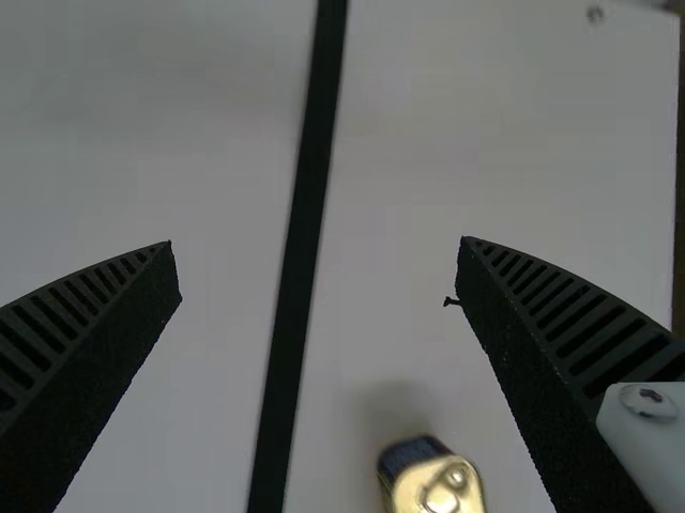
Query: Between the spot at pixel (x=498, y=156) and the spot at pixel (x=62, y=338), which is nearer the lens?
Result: spot at pixel (x=62, y=338)
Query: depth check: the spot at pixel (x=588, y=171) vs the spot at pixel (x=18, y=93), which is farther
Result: spot at pixel (x=588, y=171)
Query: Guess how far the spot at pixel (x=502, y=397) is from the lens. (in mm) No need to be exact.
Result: 307
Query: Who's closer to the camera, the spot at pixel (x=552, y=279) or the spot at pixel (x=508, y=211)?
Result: spot at pixel (x=552, y=279)
